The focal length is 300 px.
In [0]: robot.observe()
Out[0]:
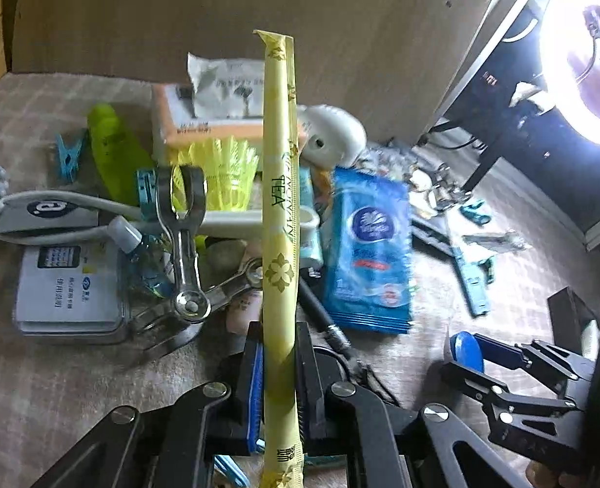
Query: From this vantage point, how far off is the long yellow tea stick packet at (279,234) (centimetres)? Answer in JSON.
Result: {"value_cm": 11.2}
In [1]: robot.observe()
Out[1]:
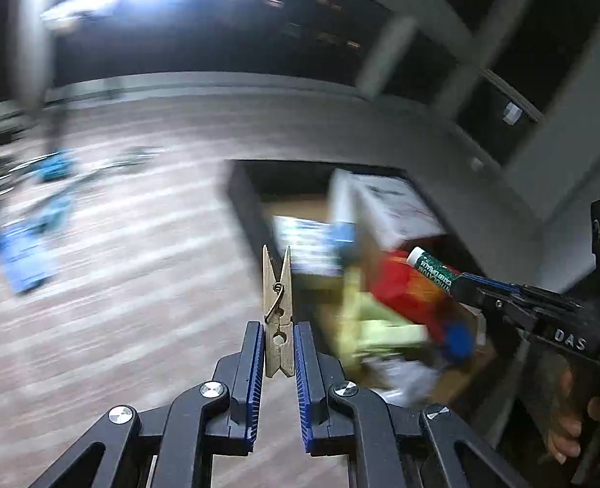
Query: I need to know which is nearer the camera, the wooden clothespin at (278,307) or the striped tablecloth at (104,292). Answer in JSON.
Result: {"value": "wooden clothespin"}
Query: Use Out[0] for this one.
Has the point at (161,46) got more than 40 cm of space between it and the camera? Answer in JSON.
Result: {"value": false}
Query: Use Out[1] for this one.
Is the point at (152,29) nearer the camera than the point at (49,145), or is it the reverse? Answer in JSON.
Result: {"value": "point at (49,145)"}
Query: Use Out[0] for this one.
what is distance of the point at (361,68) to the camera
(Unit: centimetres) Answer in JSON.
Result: {"value_cm": 27.7}
